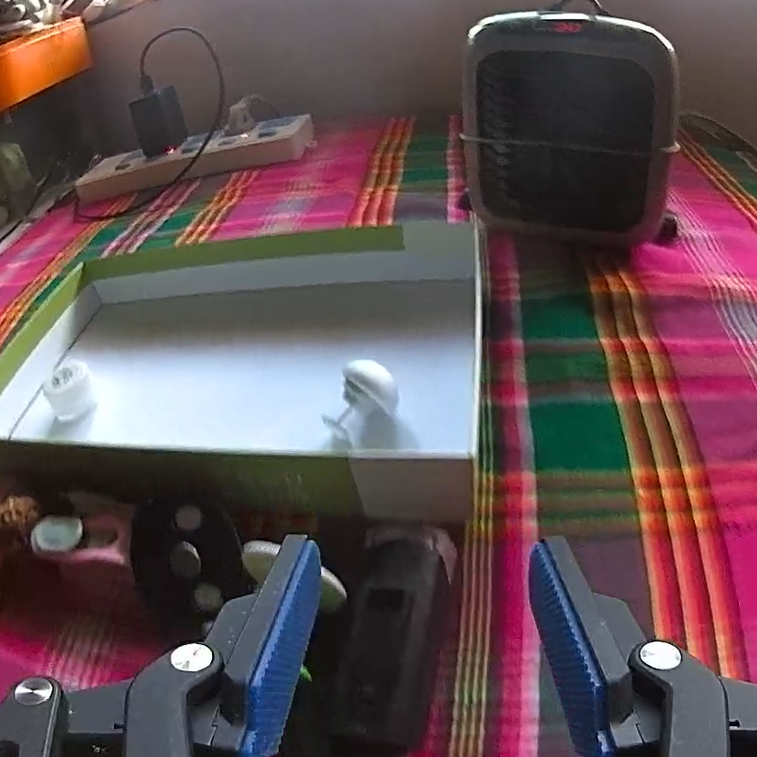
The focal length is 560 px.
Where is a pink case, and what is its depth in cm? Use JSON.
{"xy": [81, 537], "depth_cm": 16.8}
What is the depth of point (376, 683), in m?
0.130
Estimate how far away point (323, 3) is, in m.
0.480
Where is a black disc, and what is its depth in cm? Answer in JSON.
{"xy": [180, 555], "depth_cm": 15.6}
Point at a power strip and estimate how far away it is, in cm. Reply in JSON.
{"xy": [198, 153], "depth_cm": 42.4}
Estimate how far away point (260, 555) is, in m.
0.159
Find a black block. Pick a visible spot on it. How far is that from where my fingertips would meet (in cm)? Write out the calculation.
Where the fingertips would meet: pixel (423, 563), depth ~ 12.9 cm
Black block: pixel (392, 645), depth ~ 13.7 cm
Forward = object depth - fingertip depth = 13.7 - 12.9 = 0.8 cm
Right of the fingertips ~ -0.8 cm
Down from the fingertips ~ 2.5 cm
Distance = sqrt(forward**2 + right**2 + down**2) = sqrt(0.8**2 + (-0.8)**2 + 2.5**2) = 2.7 cm
